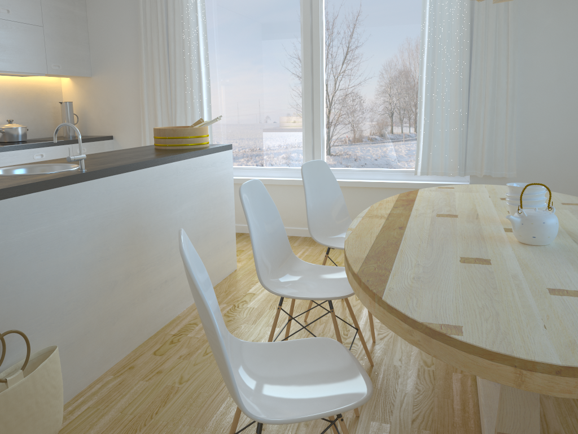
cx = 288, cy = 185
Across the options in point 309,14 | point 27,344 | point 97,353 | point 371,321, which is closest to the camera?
point 27,344

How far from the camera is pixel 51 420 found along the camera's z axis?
184 centimetres

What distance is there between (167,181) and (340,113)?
6.99 ft

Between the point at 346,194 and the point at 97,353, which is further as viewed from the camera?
the point at 346,194

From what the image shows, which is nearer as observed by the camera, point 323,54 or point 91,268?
point 91,268

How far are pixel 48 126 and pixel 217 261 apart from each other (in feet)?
9.14

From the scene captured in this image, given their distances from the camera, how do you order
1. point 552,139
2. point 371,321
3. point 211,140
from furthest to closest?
point 211,140
point 552,139
point 371,321

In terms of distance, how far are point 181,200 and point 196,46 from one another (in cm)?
222

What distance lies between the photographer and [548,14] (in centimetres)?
382

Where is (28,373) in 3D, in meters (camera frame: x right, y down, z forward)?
(-0.98, 0.70, 1.87)

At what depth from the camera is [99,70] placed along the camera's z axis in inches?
201

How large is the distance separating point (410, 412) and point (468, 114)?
2705 millimetres

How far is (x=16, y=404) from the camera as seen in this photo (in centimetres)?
168

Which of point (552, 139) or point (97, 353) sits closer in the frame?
point (97, 353)

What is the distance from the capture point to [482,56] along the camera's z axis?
3.93m

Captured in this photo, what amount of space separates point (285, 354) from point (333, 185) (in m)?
1.58

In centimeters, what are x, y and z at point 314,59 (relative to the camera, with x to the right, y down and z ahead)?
(22, -113, 447)

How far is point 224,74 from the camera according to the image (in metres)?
4.79

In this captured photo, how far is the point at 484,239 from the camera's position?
1809mm

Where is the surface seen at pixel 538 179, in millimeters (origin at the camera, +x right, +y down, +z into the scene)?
(2003, -48, 4016)

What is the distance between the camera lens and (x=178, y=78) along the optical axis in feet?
15.5

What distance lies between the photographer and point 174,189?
2.90m

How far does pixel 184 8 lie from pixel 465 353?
4300 millimetres
